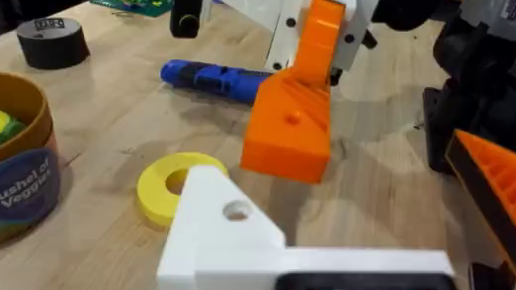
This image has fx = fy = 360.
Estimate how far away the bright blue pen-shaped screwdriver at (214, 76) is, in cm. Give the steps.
Physical size ~ 4.1 cm
Endpoints: (212, 94), (216, 65)
Size in pixels = sqrt((216 - 212)**2 + (94 - 65)**2) = 29 px
Distance = focal length * physical size / size in pixels = 360 * 4.1 / 29 = 50.9 cm
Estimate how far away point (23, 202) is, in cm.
29.0
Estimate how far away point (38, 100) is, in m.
0.326
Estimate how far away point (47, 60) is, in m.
0.525
